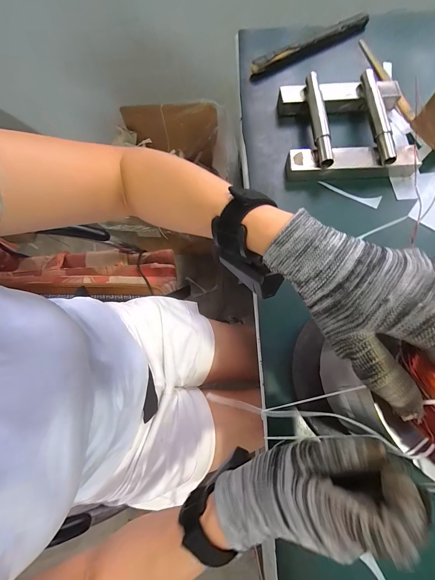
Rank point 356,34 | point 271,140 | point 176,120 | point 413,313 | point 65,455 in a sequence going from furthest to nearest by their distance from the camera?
point 176,120 → point 356,34 → point 271,140 → point 65,455 → point 413,313

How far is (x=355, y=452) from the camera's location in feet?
0.595

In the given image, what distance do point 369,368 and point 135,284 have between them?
0.503 m

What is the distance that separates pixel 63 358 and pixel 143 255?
41.7 cm

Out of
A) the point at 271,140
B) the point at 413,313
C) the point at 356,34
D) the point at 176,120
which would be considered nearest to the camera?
the point at 413,313

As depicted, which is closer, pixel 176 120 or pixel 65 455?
pixel 65 455

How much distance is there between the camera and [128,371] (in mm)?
374

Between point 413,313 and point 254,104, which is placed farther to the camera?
point 254,104

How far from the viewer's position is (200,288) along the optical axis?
43.12 inches

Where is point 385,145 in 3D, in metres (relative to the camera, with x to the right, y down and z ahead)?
(0.248, -0.213, 0.383)

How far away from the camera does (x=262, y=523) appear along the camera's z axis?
201 mm

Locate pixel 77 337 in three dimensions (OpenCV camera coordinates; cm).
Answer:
(-14.0, 4.7, 26.1)

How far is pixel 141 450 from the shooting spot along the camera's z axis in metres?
0.420

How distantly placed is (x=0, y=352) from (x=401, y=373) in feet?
0.875

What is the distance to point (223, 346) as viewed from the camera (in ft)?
1.804

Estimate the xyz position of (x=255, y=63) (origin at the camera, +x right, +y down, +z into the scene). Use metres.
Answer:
(0.069, -0.412, 0.472)

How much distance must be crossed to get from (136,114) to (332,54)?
62.9cm

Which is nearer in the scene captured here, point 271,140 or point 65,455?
point 65,455

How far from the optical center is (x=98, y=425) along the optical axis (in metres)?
0.326

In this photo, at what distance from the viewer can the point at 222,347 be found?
547 mm

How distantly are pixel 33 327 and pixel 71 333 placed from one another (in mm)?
45

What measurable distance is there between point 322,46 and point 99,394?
713 millimetres

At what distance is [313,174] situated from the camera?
1.318ft
